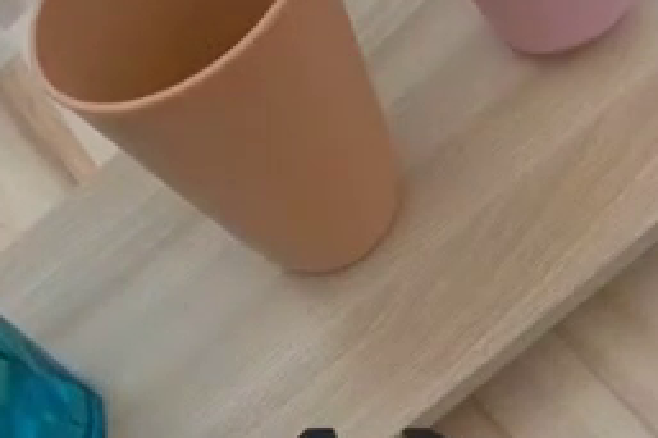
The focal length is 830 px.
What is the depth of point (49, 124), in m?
0.483
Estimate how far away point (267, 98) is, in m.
0.213
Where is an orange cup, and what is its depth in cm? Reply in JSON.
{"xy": [259, 60], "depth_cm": 20.3}
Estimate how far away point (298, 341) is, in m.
0.307
